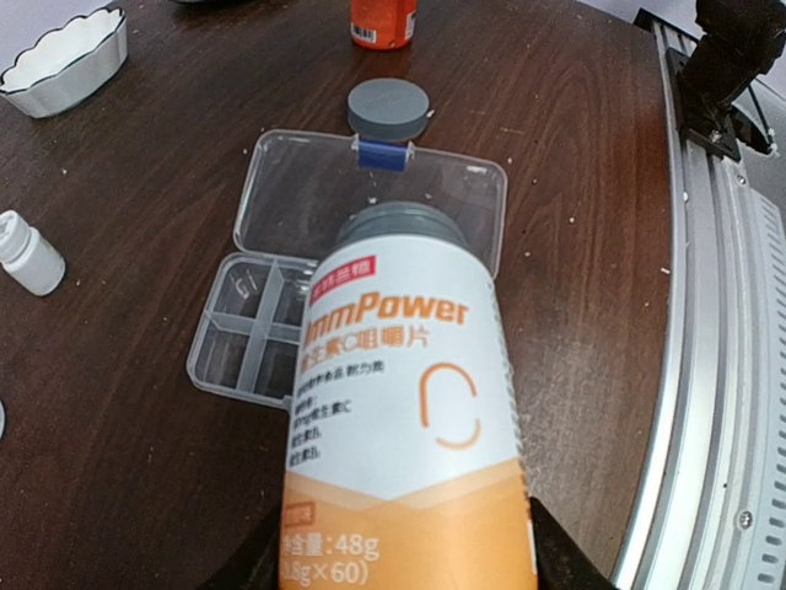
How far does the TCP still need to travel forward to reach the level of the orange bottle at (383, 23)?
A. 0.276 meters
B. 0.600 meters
A
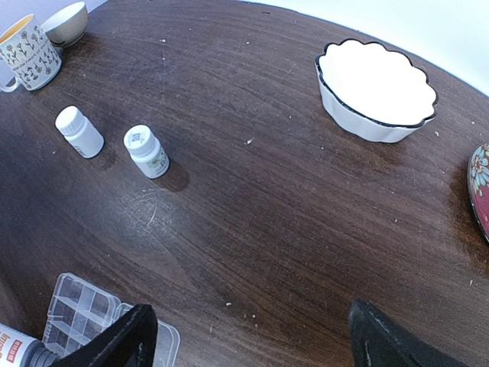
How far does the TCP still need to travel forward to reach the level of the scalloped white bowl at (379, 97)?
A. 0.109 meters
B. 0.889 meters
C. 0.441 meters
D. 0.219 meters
D
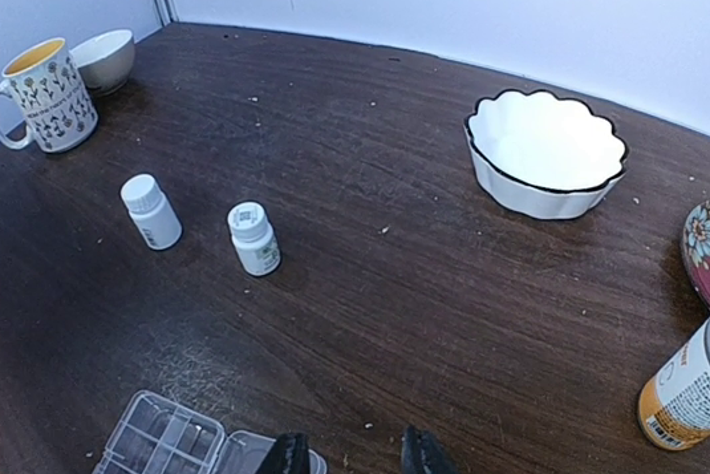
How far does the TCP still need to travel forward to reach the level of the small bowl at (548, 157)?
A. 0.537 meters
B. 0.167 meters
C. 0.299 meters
C
